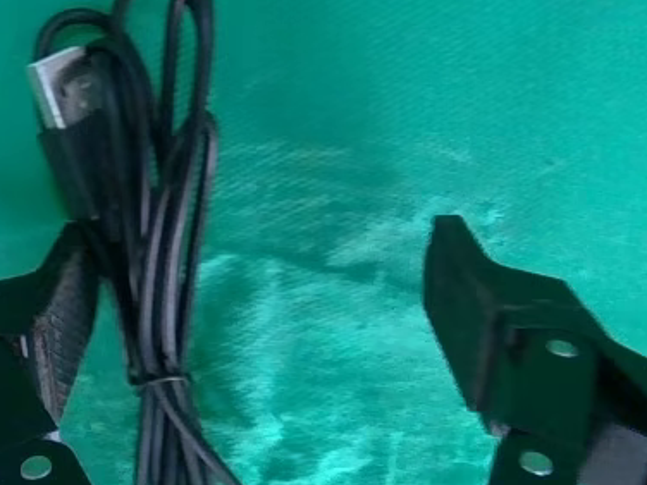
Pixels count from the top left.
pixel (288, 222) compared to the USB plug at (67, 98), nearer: USB plug at (67, 98)
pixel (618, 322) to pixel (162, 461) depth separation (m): 0.047
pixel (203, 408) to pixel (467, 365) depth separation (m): 0.037
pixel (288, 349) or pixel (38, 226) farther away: pixel (288, 349)
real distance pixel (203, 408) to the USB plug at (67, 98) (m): 0.079
